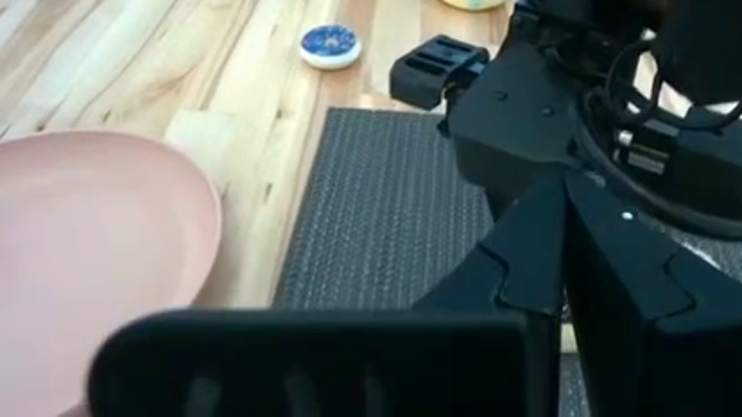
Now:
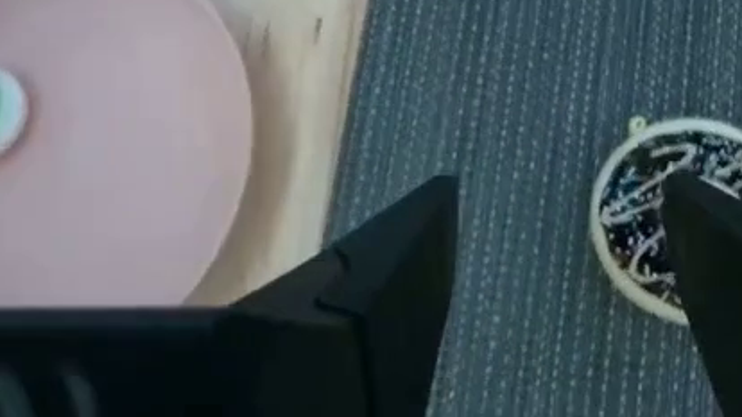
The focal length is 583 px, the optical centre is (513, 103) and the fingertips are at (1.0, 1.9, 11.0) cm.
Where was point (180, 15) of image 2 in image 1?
[162, 171]
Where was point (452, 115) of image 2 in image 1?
[376, 237]
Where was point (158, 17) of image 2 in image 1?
[140, 175]
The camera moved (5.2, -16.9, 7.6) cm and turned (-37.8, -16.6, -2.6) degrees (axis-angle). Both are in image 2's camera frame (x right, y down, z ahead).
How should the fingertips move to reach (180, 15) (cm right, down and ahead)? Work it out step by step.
In image 1: (162, 171)
Lens distortion: small
Without the rotation = (162, 171) rotated by (37.8, 16.6, 2.6) degrees = (338, -248)
Parallax in y = -248 − 15 = -263 px
Pixels from centre = -248 − 103 = -351 px
Depth = (focal length × move down − pixels from centre × move ahead) ÷ parallax = (583 × (-16.9) − (-351) × 7.6) ÷ (-263) = (-9852.7 − (-2667.6)) ÷ (-263) = -7185.1 ÷ (-263) = 27.3 cm
Right of the camera ≈ -15.8 cm
Down from the camera ≈ -4.2 cm
Offset = (right, down, depth) − fingertips = (-15.8, -4.2, 27.3) − (1.0, 1.9, 11.0) = (-16.8, -6.1, 16.3) cm
Is that point where the fingertips would close? no
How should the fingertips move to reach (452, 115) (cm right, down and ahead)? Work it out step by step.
In image 1: (376, 237)
Lens distortion: small
Without the rotation = (376, 237) rotated by (37.8, 16.6, 2.6) degrees = (553, -171)
Parallax in y = -171 − 115 = -286 px
Pixels from centre = -171 − 103 = -274 px
Depth = (focal length × move down − pixels from centre × move ahead) ÷ parallax = (583 × (-16.9) − (-274) × 7.6) ÷ (-286) = (-9852.7 − (-2082.4)) ÷ (-286) = -7770.3 ÷ (-286) = 27.2 cm
Right of the camera = (x − centre x) × depth ÷ focal length = (452 − 513) × 27.2 ÷ 583 = -2.8 cm
Down from the camera = (y − centre y) × depth ÷ focal length = (115 − 103) × 27.2 ÷ 583 = 0.6 cm
Offset = (right, down, depth) − fingertips = (-2.8, 0.6, 27.2) − (1.0, 1.9, 11.0) = (-3.8, -1.3, 16.2) cm
Is that point where the fingertips would close? no
